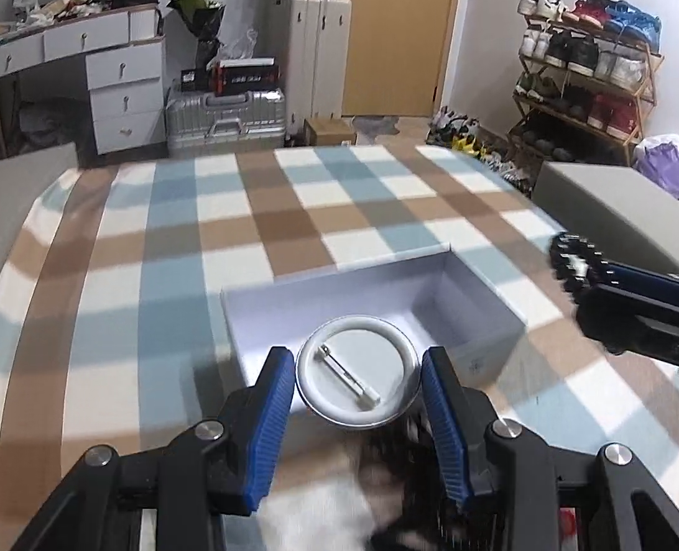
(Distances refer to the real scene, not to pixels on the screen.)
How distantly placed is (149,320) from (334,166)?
14.37 inches

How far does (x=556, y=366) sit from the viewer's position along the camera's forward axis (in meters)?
0.284

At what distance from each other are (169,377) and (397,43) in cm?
239.0

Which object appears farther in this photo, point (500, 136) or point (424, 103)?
point (424, 103)

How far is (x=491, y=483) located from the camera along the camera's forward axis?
2.53 inches

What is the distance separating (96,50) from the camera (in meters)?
1.124

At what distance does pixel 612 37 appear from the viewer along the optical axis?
972 mm

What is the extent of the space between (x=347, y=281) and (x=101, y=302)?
226 mm

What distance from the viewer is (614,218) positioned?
1.448 feet

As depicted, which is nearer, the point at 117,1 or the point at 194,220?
the point at 194,220

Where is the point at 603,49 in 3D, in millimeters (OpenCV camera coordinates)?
(1053, -908, 1062)

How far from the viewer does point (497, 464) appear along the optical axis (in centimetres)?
6.9

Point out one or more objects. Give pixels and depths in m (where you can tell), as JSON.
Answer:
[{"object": "open silver box", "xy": [455, 292], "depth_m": 0.300}, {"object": "hair tie", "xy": [568, 258]}, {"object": "round white pin badge", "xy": [357, 378], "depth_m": 0.121}]

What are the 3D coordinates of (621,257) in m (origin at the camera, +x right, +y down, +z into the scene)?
(0.398, -0.023, 0.435)

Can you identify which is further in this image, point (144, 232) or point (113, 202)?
point (113, 202)

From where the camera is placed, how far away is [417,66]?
2.186 meters

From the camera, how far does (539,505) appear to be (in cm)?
5.2

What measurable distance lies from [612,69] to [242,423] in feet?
5.381
